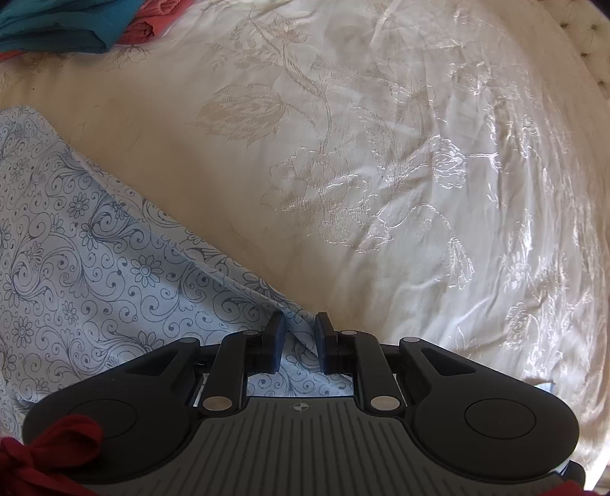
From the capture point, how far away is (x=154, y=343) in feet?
0.483

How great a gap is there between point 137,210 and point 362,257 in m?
0.145

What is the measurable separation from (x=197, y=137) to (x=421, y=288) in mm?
191

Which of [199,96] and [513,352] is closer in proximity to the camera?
[199,96]

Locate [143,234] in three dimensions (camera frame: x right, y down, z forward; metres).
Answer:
(-0.092, -0.012, 0.148)

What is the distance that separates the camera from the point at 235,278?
0.482 ft

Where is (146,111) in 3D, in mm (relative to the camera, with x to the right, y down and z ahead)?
(-105, -99, 156)

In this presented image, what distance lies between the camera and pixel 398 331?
0.630ft

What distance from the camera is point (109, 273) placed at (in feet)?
0.469

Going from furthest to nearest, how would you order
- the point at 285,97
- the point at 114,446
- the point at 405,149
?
1. the point at 405,149
2. the point at 285,97
3. the point at 114,446

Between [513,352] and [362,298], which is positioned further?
[513,352]

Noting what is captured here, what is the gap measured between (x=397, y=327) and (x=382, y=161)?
12.4 cm

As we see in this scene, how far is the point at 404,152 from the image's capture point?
0.688 ft

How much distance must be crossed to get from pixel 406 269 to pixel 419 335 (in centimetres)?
5.2

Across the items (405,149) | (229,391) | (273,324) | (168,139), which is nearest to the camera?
(229,391)

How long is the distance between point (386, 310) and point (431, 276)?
0.049 metres

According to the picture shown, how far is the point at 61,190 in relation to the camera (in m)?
0.136

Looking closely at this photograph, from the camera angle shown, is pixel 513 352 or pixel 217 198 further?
pixel 513 352

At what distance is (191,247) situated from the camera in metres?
0.144

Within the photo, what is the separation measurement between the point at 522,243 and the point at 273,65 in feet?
1.020

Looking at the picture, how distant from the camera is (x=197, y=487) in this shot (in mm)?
35

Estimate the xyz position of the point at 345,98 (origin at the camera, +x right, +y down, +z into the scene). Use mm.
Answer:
(37, -126, 201)

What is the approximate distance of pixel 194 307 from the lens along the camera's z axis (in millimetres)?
154
